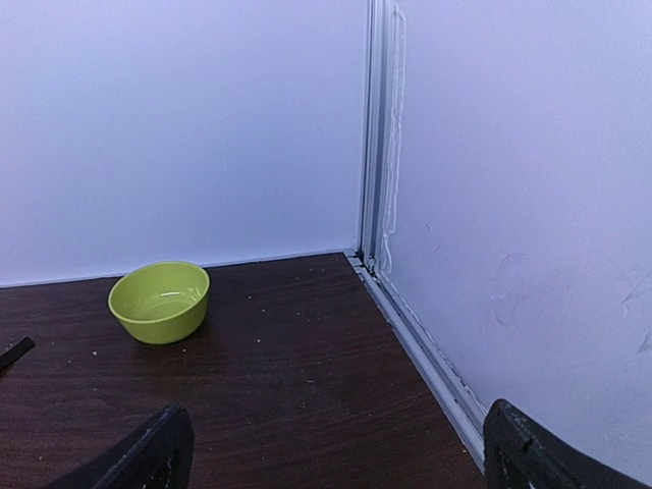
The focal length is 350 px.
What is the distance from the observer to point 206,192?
0.454m

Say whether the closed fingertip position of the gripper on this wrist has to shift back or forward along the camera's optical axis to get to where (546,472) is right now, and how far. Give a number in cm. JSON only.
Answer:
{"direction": "back", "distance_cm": 3.7}

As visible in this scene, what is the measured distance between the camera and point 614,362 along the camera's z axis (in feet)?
0.545

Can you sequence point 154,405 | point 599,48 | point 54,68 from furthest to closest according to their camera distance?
point 54,68
point 154,405
point 599,48

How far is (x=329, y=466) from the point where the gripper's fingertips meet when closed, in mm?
170

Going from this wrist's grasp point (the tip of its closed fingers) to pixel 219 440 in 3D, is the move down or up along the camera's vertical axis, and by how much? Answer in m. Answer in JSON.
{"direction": "down", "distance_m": 0.102}

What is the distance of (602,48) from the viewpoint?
15.0 cm

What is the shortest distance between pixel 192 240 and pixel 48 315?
0.238 m

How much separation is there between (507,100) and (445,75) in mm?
101

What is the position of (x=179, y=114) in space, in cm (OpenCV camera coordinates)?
(-19.8, -16.7, 40.3)

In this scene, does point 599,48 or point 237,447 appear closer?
point 599,48

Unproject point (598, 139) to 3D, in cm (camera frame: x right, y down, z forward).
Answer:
(17.5, -6.8, 17.2)

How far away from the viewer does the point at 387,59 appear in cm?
42.4

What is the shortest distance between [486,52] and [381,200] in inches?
11.02

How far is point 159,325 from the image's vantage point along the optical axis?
28.8 centimetres

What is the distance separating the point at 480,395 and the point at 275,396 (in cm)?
20.2

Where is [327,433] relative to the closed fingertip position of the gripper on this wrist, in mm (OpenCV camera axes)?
(-4, 98, 155)

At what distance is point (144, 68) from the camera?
1.192 ft

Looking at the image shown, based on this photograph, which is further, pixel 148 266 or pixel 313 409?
pixel 148 266

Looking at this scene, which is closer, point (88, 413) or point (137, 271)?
point (88, 413)

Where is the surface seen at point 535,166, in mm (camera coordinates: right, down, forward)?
(160, -59, 234)

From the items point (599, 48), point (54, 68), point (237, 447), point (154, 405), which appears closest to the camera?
point (599, 48)

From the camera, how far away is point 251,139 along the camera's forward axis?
0.444 meters

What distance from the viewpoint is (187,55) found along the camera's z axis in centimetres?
37.4

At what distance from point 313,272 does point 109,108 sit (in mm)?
360

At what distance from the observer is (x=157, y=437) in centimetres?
7.3

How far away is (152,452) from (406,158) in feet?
1.401
